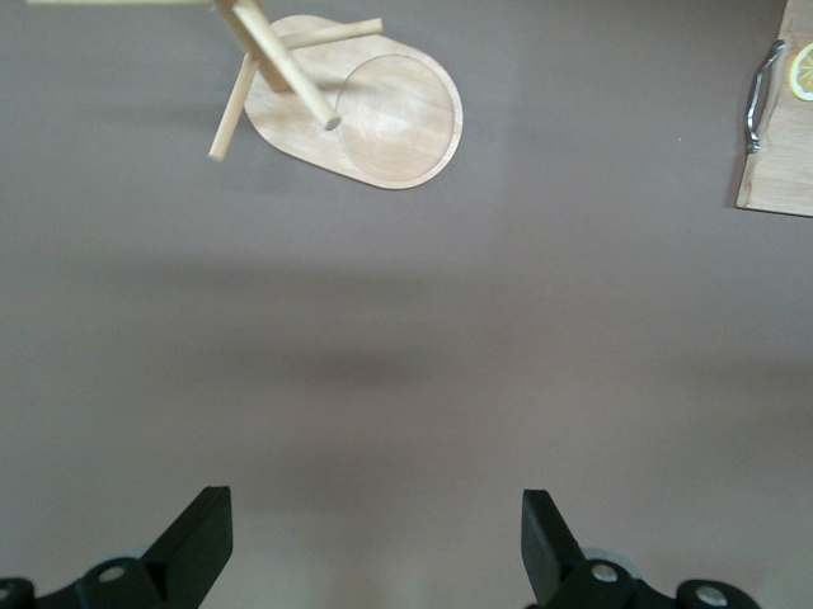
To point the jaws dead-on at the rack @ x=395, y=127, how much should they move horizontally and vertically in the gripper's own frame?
left: 0.005 metres, up: 0.215 metres
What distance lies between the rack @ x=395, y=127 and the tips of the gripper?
0.407 metres
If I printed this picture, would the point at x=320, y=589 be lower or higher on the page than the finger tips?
lower
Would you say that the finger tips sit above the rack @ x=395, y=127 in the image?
no
